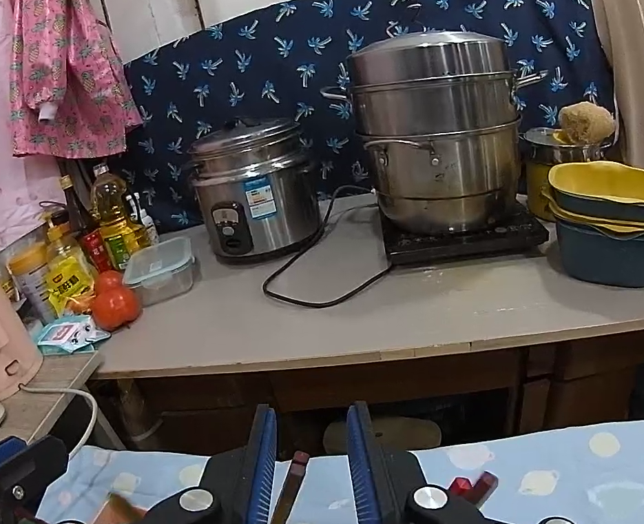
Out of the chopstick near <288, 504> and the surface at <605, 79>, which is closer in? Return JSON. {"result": "chopstick near <288, 504>"}
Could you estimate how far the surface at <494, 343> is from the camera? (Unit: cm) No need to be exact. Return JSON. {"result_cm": 50}
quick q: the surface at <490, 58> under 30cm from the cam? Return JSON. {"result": false}
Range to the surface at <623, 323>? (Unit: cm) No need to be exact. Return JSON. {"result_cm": 46}
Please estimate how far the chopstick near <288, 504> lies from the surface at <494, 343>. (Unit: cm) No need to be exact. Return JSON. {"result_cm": 40}
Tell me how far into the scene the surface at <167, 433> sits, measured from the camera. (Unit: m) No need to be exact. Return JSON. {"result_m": 0.81}
